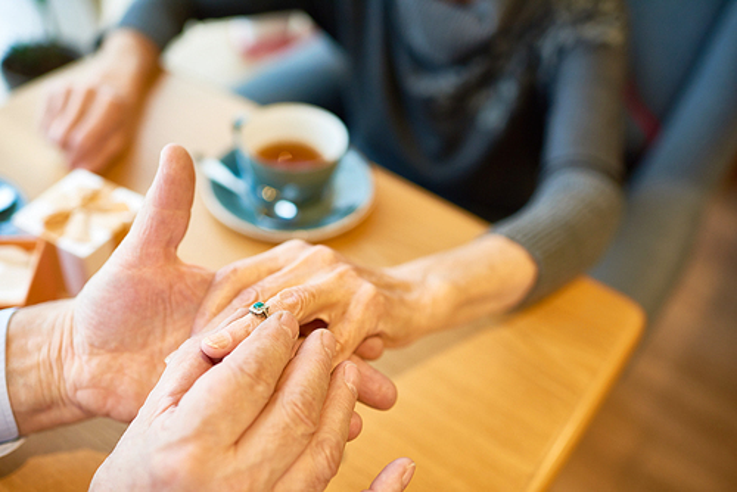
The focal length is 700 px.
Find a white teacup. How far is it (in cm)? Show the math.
Pixel: (286, 164)
Edge pixels: (240, 170), (347, 130)
Size in pixels = √((347 − 240)² + (170 − 130)²) = 114 px
Actual size ≈ 10.9 cm
Distance = focal length × actual size / size in pixels = 700 × 10.9 / 114 = 66.9 cm
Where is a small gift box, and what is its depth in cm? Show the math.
Pixel: (81, 223)
Edge pixels: (53, 243), (126, 189)
Size in pixels = √((126 − 53)² + (243 − 189)²) = 91 px
Actual size ≈ 7.3 cm
Distance = focal length × actual size / size in pixels = 700 × 7.3 / 91 = 56.2 cm
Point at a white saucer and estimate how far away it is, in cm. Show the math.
Pixel: (311, 218)
Edge pixels: (212, 214), (373, 196)
Size in pixels = √((373 − 212)² + (214 − 196)²) = 162 px
Actual size ≈ 15.5 cm
Distance = focal length × actual size / size in pixels = 700 × 15.5 / 162 = 67.0 cm
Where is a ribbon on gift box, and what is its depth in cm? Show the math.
Pixel: (84, 214)
Edge pixels: (43, 224), (127, 206)
Size in pixels = √((127 − 43)² + (224 − 206)²) = 86 px
Actual size ≈ 7.0 cm
Distance = focal length × actual size / size in pixels = 700 × 7.0 / 86 = 57.0 cm
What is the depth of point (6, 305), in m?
0.53
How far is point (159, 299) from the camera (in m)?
0.51
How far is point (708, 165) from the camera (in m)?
0.84
